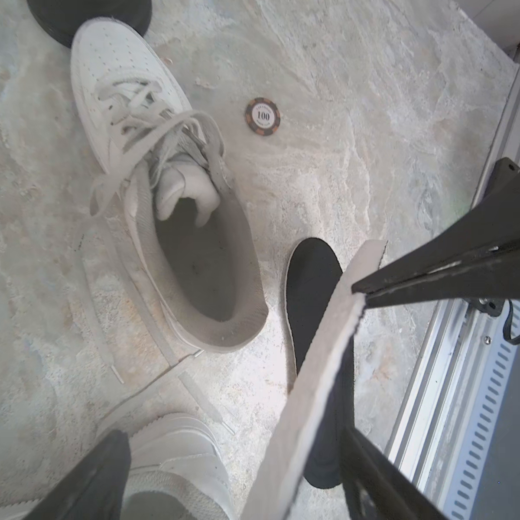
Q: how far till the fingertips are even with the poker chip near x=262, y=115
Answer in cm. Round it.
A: Approximately 29 cm
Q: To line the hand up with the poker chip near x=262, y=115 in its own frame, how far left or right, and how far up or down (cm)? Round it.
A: Right by 3 cm and up by 9 cm
